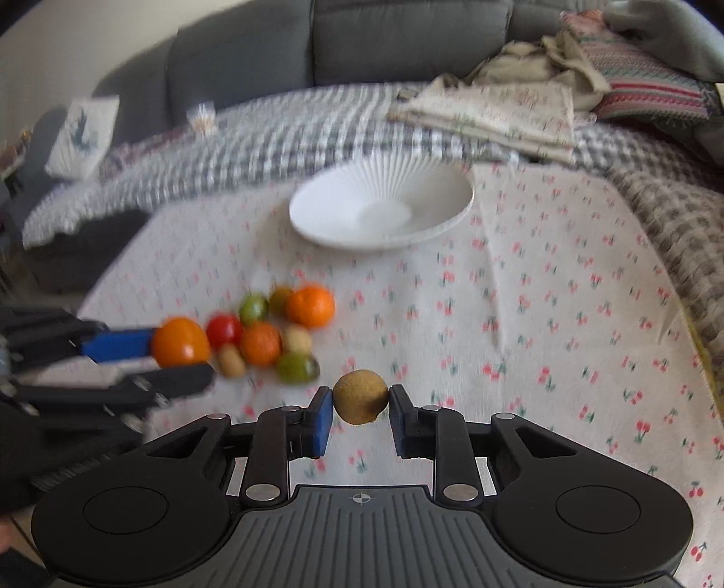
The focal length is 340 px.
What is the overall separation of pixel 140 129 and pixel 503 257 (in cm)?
136.7

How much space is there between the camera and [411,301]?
0.302m

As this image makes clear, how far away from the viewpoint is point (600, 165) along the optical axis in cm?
39.1

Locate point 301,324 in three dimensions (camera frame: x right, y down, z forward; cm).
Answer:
(-5.3, 1.1, 28.6)

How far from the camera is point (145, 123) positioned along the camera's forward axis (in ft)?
3.127

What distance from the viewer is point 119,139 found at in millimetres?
965

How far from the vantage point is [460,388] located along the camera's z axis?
0.773 feet

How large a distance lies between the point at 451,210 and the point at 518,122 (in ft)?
0.953

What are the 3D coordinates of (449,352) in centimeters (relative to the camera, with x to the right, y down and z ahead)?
(6.8, 3.1, 25.8)

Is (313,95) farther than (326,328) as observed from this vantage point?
Yes

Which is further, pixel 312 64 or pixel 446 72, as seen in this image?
pixel 312 64

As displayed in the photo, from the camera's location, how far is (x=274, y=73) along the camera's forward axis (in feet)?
2.696

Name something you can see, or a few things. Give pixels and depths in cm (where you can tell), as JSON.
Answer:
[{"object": "small brown round fruit", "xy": [361, 397], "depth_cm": 13.3}, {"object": "cherry-print cloth", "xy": [543, 317], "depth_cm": 26.2}, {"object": "white ribbed bowl", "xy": [435, 222]}]

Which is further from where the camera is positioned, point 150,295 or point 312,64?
point 312,64

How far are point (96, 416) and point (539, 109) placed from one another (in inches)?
26.65

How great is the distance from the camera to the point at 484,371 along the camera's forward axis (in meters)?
0.241

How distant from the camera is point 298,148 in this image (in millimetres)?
505

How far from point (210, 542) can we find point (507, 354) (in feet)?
0.810
